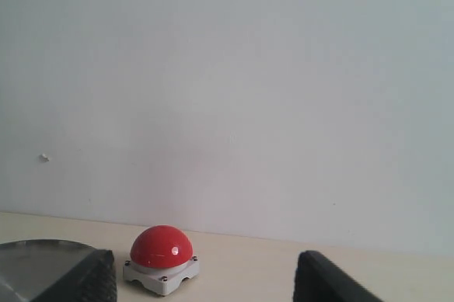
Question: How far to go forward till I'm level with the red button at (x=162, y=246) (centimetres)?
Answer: 35.8 cm or so.

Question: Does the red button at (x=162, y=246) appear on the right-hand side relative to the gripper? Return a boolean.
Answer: False

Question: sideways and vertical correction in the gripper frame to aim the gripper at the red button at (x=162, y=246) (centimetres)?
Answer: It's 5.4 cm left and 20.7 cm down in the gripper's frame.

